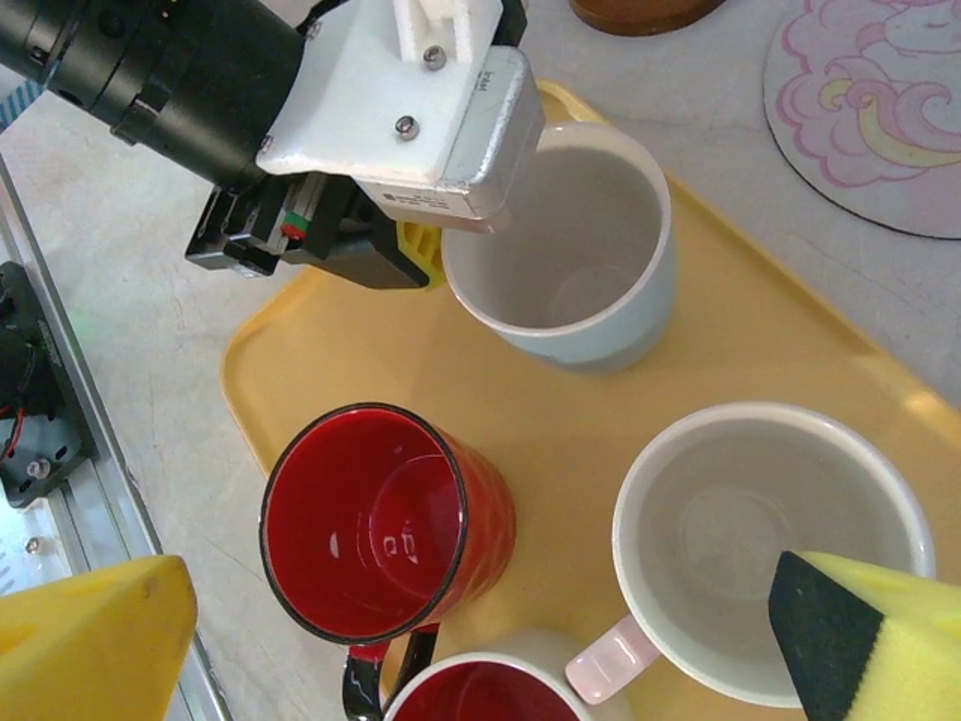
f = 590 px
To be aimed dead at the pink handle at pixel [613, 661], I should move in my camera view down.
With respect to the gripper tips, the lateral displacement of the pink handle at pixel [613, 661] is 1.6 inches right.
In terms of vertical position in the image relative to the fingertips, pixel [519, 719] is further down.
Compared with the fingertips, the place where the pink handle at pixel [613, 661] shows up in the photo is lower.
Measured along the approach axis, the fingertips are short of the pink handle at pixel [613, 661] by 2.1 inches.
